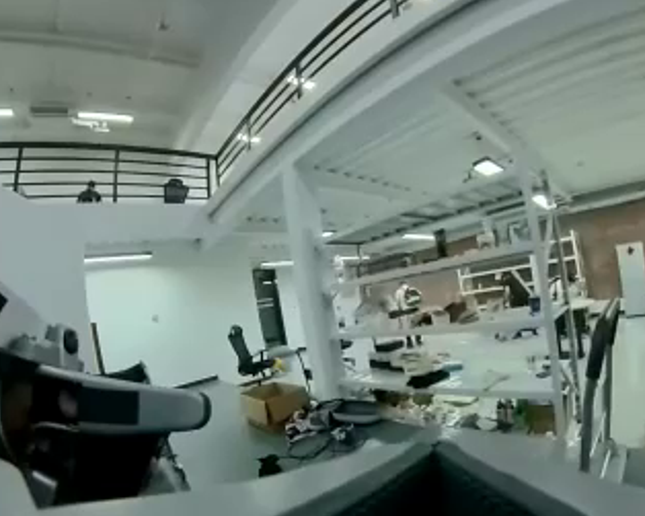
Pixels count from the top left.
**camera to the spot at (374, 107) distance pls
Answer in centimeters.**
219 cm from the camera.

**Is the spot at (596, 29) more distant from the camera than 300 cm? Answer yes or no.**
no

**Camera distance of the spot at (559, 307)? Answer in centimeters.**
Close to 151 cm.

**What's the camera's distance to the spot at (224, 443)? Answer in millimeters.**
The camera is 2536 mm from the spot at (224, 443).

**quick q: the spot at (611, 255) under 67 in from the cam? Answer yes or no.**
no

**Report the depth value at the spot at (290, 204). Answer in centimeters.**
The spot at (290, 204) sits about 306 cm away.

